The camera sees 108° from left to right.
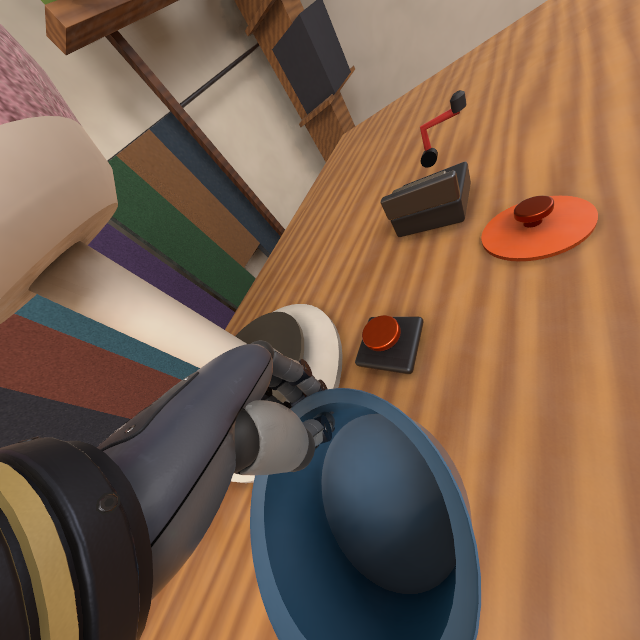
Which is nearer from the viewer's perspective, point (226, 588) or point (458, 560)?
point (458, 560)

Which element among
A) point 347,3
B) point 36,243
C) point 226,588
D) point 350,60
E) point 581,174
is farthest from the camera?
point 350,60

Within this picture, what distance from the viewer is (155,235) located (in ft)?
4.031

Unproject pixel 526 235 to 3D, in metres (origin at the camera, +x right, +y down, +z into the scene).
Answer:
(0.345, -0.141, 0.385)

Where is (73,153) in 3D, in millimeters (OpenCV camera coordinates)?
(-265, -179, 248)

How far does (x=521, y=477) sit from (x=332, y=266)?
0.586 meters

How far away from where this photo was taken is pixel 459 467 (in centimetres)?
28.6

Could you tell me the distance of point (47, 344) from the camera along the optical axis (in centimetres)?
95.2

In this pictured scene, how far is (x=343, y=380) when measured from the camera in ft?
1.484

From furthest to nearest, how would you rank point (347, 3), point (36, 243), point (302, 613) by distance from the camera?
point (347, 3), point (36, 243), point (302, 613)

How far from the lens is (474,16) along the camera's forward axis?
72.12 inches

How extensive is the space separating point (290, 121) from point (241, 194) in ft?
3.701

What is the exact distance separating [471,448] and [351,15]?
3.365 m

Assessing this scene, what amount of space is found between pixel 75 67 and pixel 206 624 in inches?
82.76

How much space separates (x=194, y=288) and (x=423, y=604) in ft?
4.981

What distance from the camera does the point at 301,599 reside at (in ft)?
0.450

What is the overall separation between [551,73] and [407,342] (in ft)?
2.766

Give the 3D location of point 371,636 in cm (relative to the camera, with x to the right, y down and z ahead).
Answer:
(2.8, 17.2, 12.5)

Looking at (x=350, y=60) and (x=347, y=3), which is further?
(x=350, y=60)

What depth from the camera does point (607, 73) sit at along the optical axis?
494 mm

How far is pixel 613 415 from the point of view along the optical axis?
0.239m

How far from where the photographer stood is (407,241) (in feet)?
1.858

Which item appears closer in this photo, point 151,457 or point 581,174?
point 151,457
